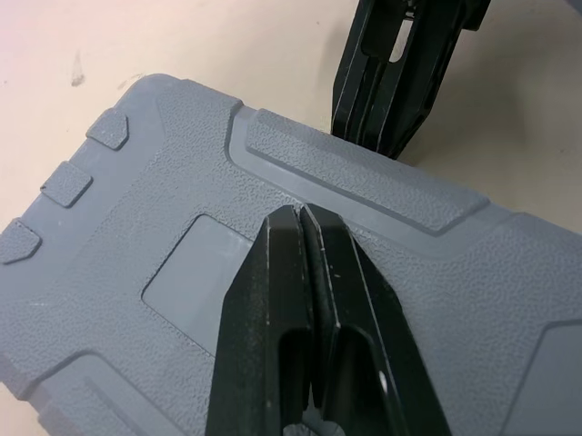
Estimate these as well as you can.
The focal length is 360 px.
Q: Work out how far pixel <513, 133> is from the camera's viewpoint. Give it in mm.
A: 133 millimeters.
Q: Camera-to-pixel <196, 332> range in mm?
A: 92 millimeters.
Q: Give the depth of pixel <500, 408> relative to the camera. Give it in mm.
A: 75 millimeters.
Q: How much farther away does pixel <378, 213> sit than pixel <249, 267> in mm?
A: 32 millimeters.
